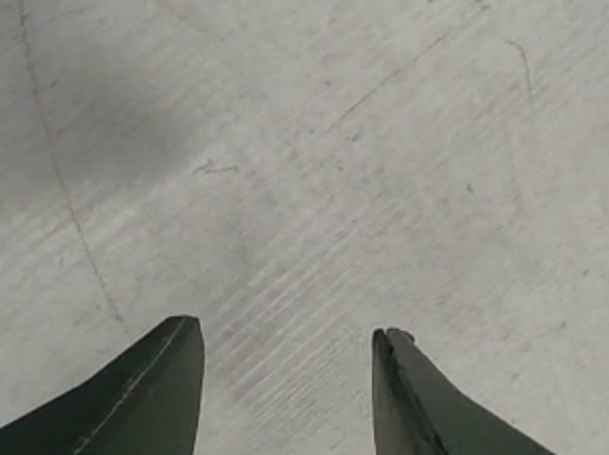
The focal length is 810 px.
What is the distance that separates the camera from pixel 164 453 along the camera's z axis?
12.1 centimetres

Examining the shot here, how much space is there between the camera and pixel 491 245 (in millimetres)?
249

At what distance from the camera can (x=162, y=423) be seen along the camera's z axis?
0.12 metres

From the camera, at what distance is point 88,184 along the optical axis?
187 millimetres

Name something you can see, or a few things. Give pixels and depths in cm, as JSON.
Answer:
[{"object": "off-white counter", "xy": [377, 58], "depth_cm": 20.6}]

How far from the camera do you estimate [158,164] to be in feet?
0.63

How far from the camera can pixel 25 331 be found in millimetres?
194

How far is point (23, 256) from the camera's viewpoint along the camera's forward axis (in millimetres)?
187

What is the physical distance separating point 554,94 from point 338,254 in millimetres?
80

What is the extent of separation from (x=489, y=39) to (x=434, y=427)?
0.15 metres

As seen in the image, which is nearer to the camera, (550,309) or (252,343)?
(252,343)

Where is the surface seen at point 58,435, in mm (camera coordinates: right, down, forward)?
(-28, 24, 90)

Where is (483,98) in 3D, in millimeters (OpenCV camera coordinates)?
(50, -36, 226)

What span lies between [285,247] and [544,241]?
0.09 m

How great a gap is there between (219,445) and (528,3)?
152 millimetres

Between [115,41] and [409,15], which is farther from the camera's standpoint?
[409,15]

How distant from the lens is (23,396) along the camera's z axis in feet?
0.66

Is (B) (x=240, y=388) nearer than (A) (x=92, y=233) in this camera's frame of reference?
No
